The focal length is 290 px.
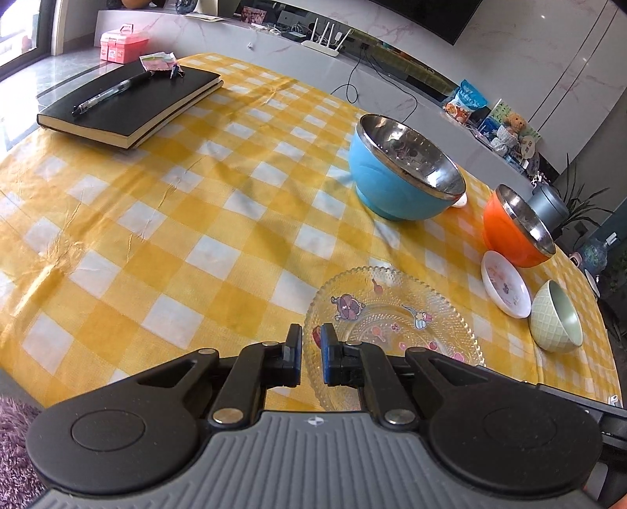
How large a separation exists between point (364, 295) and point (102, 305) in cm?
16.0

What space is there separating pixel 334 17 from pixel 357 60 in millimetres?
299

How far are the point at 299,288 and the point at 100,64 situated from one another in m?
1.873

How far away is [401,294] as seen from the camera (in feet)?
0.635

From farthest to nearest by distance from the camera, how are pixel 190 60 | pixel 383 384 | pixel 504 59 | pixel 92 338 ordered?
pixel 504 59 → pixel 190 60 → pixel 92 338 → pixel 383 384

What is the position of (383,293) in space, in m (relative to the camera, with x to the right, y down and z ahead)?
(0.046, 0.022, 0.190)

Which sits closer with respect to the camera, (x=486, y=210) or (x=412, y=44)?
(x=486, y=210)

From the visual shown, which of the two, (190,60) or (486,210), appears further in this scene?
(190,60)

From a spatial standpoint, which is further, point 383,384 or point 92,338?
point 92,338

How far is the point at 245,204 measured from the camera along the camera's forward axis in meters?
0.219

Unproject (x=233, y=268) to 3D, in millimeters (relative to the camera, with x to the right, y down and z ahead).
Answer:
(-52, 4, 182)

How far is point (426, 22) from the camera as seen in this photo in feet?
3.284

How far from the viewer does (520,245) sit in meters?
0.291

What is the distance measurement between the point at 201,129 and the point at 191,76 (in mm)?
101

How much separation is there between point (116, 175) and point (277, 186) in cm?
13.8

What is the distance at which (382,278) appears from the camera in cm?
19.3

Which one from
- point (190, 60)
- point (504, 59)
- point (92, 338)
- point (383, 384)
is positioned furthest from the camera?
point (504, 59)

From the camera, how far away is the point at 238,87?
35.0cm

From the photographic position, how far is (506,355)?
0.234m

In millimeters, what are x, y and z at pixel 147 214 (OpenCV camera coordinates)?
(-116, -33, 179)

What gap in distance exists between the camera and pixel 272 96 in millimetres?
366

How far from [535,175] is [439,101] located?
0.767m

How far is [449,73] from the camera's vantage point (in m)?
1.235
